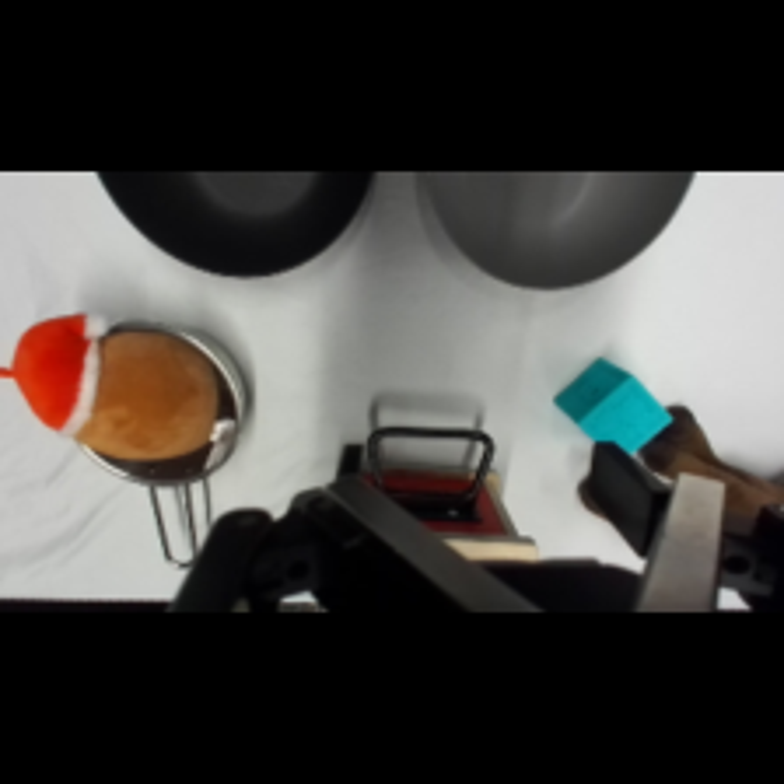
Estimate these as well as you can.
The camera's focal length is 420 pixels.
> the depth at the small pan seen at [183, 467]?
~34.6 cm
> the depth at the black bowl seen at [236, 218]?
~32.0 cm
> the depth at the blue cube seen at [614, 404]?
~33.2 cm
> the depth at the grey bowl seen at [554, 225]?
~33.3 cm
